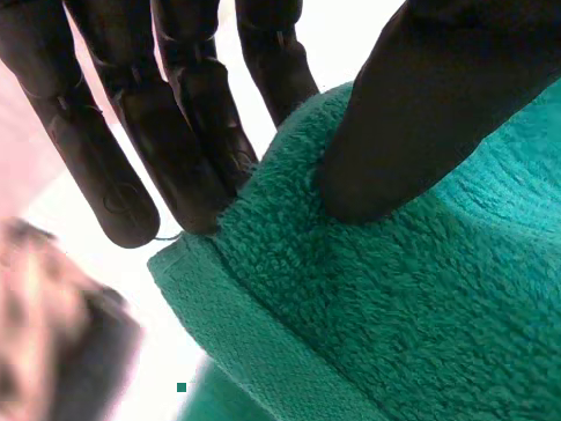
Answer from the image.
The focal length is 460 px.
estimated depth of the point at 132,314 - 284 millimetres.
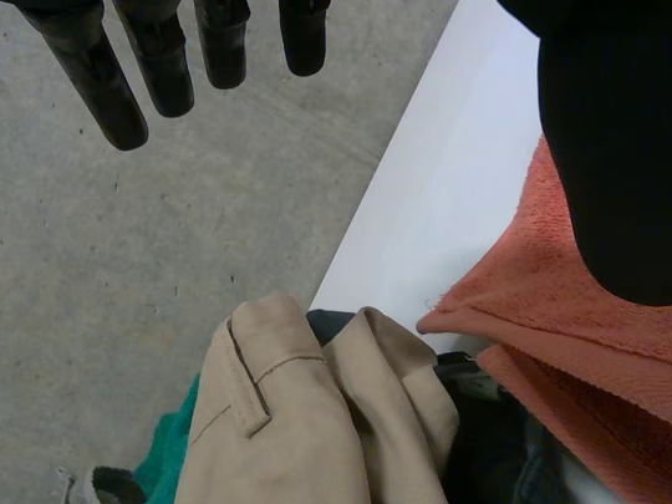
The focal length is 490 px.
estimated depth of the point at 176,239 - 552 millimetres.
